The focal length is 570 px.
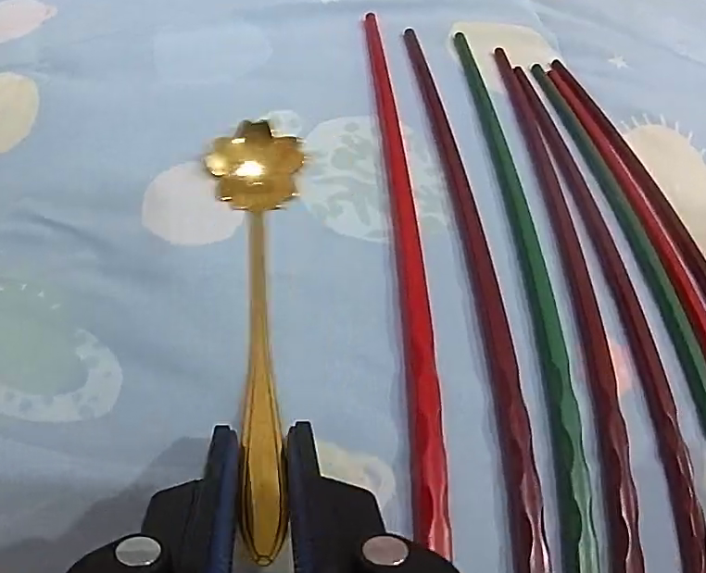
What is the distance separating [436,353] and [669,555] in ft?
0.293

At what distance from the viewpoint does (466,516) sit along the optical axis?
12.5 cm

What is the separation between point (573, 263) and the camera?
6.48 inches

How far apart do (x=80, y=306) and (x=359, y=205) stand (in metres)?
0.083

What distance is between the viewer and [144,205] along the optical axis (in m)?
0.153

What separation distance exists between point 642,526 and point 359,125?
0.484 feet

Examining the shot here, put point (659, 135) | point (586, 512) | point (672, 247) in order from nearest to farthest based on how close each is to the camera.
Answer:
point (586, 512)
point (672, 247)
point (659, 135)

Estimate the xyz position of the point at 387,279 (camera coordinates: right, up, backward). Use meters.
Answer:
(0.009, 0.002, -0.153)

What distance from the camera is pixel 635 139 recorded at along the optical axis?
7.99 inches

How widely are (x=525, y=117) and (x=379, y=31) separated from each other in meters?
0.067

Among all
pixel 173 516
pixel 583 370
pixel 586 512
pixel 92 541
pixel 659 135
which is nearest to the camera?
pixel 173 516

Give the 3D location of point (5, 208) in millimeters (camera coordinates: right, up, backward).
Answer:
(-102, 24, -144)

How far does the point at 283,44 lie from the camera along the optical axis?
7.77 inches

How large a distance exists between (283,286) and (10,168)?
0.314ft

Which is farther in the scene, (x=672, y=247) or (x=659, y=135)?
(x=659, y=135)

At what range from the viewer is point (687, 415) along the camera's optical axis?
5.85 inches

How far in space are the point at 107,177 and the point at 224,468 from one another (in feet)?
0.338

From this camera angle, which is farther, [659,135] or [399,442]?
[659,135]

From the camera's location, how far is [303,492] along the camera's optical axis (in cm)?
8.8

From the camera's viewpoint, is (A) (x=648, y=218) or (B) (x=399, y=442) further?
(A) (x=648, y=218)

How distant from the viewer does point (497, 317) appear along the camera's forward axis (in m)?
0.151

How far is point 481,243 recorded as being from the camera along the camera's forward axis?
0.532 ft

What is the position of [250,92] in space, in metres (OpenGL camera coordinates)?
(-0.033, 0.066, -0.182)
